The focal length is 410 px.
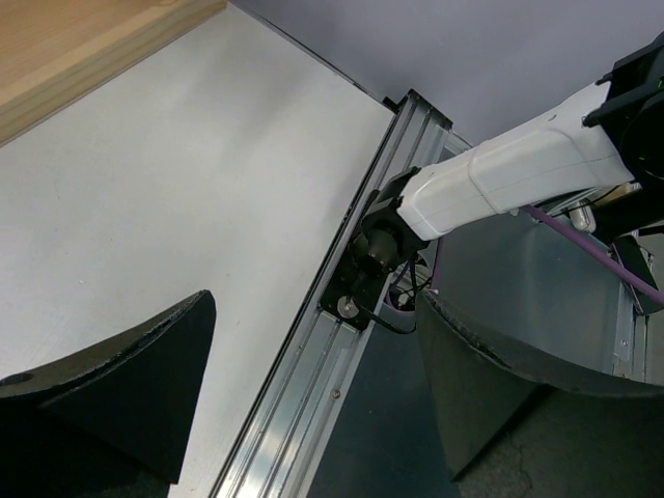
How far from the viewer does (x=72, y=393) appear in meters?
0.068

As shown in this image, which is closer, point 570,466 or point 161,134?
point 570,466

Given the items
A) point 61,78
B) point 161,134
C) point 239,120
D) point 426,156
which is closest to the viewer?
point 61,78

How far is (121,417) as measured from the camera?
0.084m

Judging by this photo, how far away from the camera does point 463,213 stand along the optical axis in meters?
0.365

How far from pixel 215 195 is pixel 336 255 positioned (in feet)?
0.560

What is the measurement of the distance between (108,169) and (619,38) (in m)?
0.629

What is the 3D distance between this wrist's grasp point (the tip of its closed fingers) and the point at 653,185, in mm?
223

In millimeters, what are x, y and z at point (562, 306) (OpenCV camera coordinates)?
(383, 87, 665)

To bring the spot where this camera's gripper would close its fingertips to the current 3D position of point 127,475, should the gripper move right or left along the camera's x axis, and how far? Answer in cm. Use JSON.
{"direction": "left", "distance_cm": 3.8}

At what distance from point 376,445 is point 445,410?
0.407 metres

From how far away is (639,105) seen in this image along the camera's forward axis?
228 millimetres

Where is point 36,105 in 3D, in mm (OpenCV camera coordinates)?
(-311, -157, 428)

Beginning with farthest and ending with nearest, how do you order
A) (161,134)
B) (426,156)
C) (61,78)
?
(426,156) > (161,134) > (61,78)

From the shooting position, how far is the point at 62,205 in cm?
43.4

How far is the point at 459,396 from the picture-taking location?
0.334ft

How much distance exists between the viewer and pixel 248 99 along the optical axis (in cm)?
56.8

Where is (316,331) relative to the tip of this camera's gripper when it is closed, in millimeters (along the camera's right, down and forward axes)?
(-11, 77, 344)

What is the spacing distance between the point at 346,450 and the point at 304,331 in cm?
14.3

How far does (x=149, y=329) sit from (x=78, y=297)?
375 mm

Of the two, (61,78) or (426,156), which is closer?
(61,78)

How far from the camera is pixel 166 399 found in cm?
10.6

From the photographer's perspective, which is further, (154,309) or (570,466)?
(154,309)

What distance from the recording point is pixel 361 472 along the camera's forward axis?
0.461m

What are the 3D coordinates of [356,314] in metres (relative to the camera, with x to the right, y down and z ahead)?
(0.033, 0.076, 0.508)

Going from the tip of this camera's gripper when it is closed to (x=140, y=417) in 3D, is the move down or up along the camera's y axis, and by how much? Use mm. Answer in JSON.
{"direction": "down", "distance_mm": 20}

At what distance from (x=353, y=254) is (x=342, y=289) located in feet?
0.153
